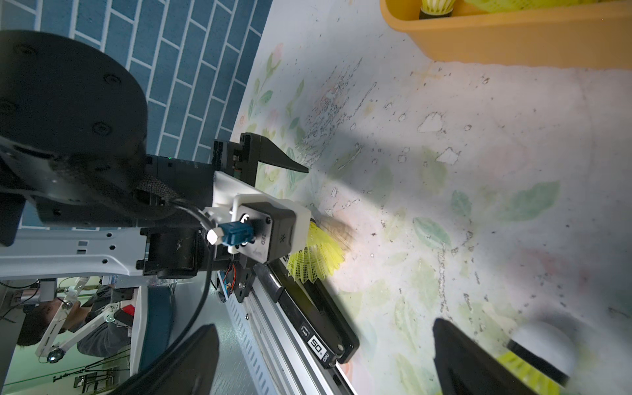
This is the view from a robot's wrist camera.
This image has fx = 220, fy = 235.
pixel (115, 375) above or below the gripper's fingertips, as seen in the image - Below
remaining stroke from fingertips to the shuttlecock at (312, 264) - 15.4 cm
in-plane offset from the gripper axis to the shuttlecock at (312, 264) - Left 0.9 cm, down 9.7 cm
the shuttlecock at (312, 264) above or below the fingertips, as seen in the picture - Above
